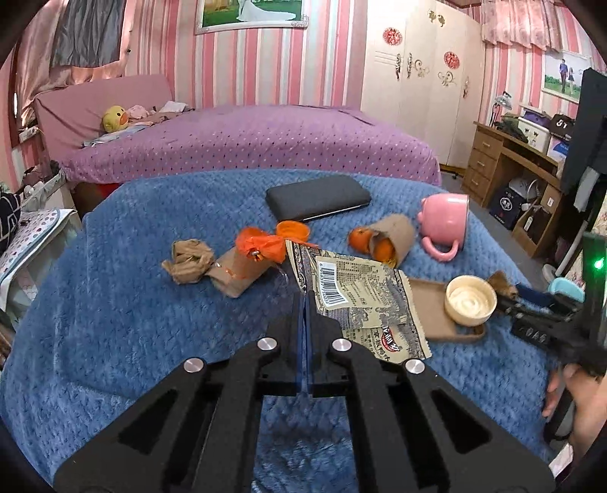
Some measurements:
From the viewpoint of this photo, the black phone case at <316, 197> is 13 inches away.
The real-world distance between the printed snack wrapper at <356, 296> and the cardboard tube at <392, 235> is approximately 5 inches.
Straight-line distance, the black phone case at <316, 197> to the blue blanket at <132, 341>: 12 inches.
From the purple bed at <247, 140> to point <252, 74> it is 80 inches.
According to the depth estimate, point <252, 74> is 85 inches from the camera.
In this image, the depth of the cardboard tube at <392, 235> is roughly 9 inches.
